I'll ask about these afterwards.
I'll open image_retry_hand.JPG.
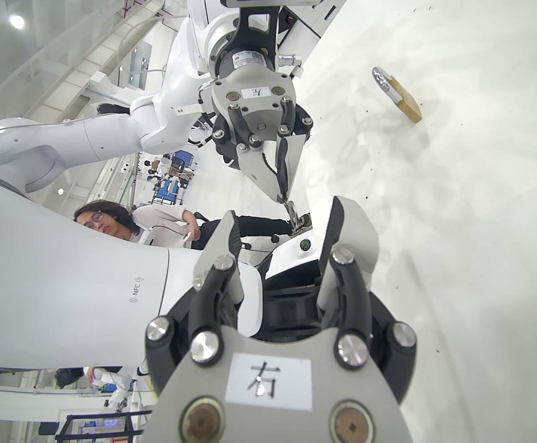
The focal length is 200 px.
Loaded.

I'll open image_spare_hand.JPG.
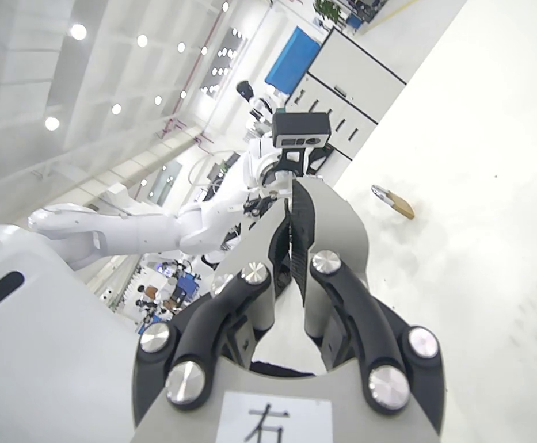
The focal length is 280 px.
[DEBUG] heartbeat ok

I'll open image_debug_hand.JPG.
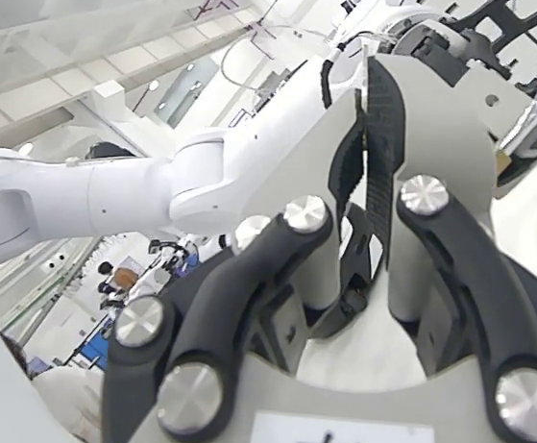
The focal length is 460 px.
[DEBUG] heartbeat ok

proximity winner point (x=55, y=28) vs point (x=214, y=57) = point (x=55, y=28)
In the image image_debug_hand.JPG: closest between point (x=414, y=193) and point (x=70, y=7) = point (x=414, y=193)
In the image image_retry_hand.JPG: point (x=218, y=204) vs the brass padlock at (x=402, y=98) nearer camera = brass padlock at (x=402, y=98)
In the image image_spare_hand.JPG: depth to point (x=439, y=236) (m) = 0.3
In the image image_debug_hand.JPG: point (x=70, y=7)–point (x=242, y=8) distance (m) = 2.4
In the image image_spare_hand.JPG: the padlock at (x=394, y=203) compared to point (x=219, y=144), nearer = padlock at (x=394, y=203)
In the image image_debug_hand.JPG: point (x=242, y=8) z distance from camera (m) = 6.2
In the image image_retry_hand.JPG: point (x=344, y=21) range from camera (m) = 0.4
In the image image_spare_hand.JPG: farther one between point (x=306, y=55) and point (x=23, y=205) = point (x=23, y=205)
